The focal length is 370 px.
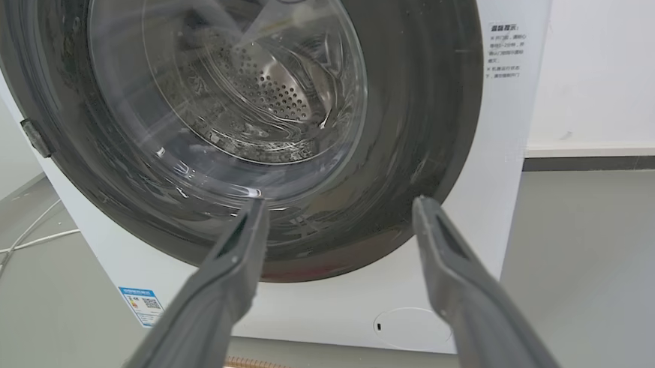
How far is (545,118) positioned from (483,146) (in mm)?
746

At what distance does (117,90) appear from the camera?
0.442 meters

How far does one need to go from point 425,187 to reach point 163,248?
36.7cm

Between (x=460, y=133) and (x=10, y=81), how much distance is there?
49.2 centimetres

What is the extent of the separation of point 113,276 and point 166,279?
108 millimetres

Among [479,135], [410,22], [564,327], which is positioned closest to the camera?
[410,22]

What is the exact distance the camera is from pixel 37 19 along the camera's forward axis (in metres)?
0.377

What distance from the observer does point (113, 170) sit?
1.548ft

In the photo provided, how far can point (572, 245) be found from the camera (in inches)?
31.75

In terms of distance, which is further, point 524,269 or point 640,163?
point 640,163

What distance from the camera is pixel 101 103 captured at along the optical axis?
440mm

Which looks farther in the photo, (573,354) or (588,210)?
(588,210)

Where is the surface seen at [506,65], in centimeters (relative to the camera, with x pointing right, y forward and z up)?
(16.3, 33.7, 10.9)

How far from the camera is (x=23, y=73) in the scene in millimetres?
408

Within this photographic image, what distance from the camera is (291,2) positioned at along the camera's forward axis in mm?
365

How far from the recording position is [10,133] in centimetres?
117.1

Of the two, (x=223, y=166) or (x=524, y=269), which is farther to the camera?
(x=524, y=269)

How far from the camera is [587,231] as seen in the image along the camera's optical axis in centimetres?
83.1

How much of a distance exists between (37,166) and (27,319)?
680 mm

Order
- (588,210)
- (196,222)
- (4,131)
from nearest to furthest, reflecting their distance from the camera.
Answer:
1. (196,222)
2. (588,210)
3. (4,131)

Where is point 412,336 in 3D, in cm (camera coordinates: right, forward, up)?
(13.4, 58.9, -24.3)

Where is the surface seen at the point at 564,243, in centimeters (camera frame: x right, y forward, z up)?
(52.7, 81.3, -13.1)

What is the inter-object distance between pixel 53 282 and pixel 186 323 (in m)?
1.108
